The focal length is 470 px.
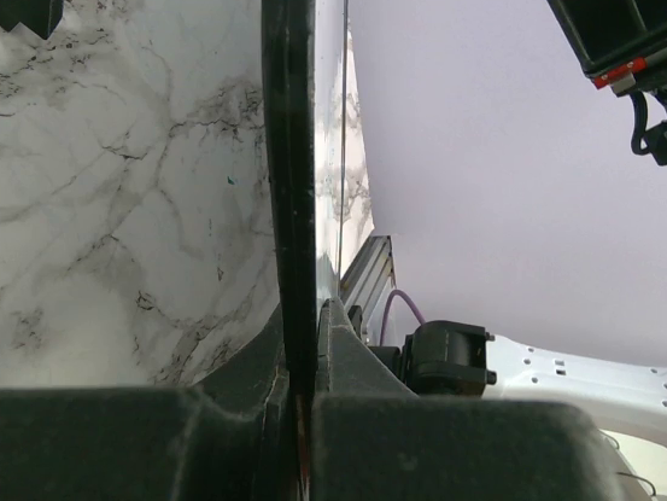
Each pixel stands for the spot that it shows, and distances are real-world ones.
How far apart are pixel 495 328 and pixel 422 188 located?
0.853 ft

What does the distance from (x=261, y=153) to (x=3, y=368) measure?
23.0 centimetres

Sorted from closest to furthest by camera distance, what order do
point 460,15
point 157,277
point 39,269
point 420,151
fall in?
point 39,269
point 157,277
point 460,15
point 420,151

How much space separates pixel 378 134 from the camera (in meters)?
0.691

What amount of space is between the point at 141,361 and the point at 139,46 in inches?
5.94

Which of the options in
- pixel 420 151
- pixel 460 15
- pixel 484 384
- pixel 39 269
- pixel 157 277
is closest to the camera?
pixel 39 269

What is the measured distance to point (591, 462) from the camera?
1.26 inches

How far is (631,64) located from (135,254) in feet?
0.762

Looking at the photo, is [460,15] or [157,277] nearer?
[157,277]

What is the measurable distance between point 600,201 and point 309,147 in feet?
2.269

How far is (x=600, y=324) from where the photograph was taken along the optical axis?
714 mm

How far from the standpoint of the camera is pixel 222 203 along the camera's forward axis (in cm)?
29.5

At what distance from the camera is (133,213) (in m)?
0.219

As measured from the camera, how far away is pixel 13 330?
161 millimetres

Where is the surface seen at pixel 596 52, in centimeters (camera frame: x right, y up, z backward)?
(10.9, 8.2, -19.4)

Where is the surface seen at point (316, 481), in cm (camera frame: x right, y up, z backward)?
(-0.1, -1.5, -3.0)

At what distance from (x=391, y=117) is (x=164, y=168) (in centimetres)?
49.0

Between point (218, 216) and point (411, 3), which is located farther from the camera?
point (411, 3)

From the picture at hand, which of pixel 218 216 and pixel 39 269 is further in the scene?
pixel 218 216

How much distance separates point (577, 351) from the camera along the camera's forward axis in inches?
29.24

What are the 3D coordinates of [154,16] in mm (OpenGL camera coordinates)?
(-91, 119, -237)

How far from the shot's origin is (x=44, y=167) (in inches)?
6.87

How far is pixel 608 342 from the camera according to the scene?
722 mm
